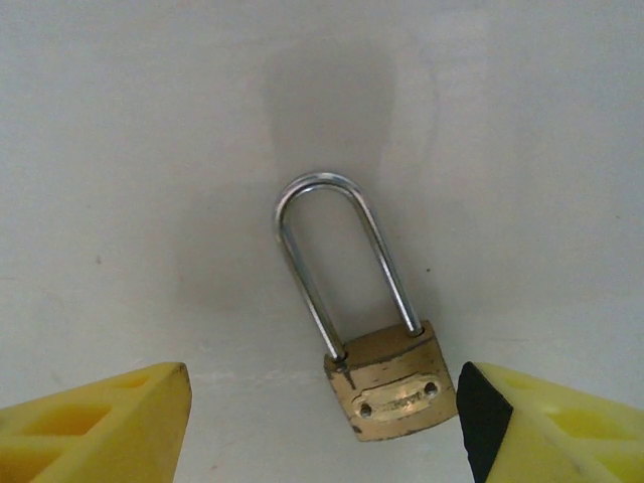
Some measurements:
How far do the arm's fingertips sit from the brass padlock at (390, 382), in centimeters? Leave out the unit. 1.8
